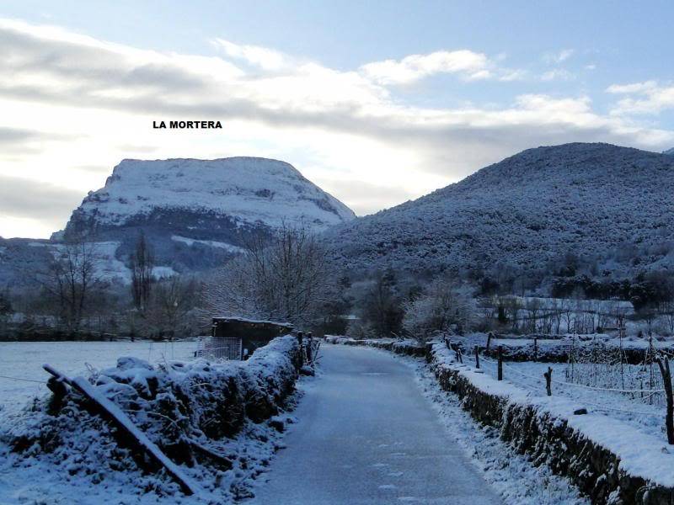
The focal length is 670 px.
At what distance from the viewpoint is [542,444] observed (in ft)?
30.1

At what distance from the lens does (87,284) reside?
6319 centimetres

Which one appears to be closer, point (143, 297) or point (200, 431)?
point (200, 431)

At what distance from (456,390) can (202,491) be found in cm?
1130

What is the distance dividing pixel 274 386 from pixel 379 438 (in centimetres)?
301

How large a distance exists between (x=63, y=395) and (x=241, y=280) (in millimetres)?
30658

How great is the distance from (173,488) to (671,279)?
79764mm

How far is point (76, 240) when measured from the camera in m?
65.8

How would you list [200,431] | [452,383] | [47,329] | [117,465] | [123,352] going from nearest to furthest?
[117,465] → [200,431] → [452,383] → [123,352] → [47,329]

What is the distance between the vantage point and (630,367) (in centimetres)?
2838

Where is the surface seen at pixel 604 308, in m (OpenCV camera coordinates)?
(29.79, 6.24, 74.69)

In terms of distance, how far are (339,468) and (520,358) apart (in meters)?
29.9

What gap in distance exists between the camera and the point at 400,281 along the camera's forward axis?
74.6 meters

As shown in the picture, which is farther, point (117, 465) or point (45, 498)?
point (117, 465)

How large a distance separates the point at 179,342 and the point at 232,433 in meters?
41.9

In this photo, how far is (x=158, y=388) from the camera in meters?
8.47

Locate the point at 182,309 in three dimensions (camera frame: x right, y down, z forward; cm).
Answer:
(-1501, 552, 6512)

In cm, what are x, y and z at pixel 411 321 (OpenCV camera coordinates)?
(506, 471, 4547)

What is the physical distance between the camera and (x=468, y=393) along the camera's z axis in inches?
613

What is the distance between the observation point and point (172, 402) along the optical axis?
332 inches

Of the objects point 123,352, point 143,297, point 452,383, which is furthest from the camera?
point 143,297

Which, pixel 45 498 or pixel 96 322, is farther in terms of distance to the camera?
pixel 96 322

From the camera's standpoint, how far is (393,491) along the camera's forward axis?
341 inches
